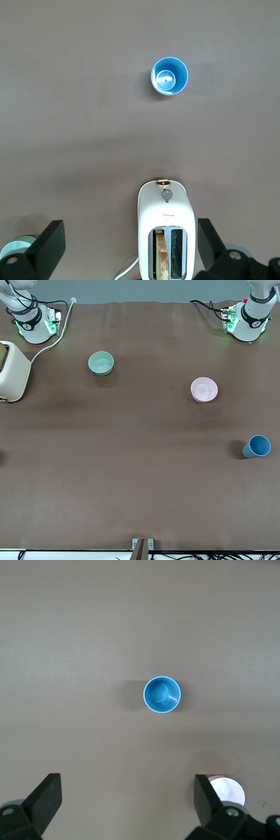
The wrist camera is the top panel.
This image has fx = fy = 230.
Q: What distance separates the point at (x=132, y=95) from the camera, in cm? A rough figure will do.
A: ~61 cm
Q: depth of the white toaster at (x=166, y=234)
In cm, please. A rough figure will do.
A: ~51 cm
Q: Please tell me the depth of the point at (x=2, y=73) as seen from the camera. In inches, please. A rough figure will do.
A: ~24 in
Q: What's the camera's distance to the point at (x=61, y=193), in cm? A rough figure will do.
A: ~67 cm
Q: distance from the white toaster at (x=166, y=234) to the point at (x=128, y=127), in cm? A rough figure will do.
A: ~29 cm
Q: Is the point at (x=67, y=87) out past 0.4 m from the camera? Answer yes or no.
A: yes
